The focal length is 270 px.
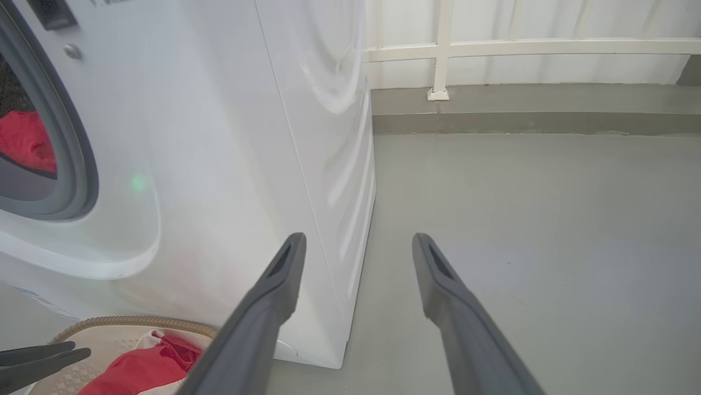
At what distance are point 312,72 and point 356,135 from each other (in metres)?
0.187

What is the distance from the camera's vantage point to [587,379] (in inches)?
13.40

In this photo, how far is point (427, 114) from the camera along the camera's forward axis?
0.827 m

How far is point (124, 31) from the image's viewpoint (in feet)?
0.342

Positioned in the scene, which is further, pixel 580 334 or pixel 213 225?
pixel 580 334

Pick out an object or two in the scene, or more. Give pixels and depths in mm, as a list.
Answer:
- white railing (438,55): 791 mm

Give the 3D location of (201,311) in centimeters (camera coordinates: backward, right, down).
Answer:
(-30.1, -16.6, 12.7)

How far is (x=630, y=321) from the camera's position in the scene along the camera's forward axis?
385 millimetres

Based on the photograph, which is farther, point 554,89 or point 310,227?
point 554,89

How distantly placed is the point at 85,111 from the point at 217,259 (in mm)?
132

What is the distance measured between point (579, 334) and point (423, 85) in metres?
0.822

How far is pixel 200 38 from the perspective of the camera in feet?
0.339

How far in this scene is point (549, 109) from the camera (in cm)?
76.9

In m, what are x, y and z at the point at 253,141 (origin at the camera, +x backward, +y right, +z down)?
(-0.138, -0.049, -0.030)

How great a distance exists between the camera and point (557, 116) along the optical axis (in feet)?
2.510

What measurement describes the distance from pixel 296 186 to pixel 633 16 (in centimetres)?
109.2

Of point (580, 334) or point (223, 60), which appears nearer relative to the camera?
point (223, 60)

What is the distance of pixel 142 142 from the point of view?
0.472ft
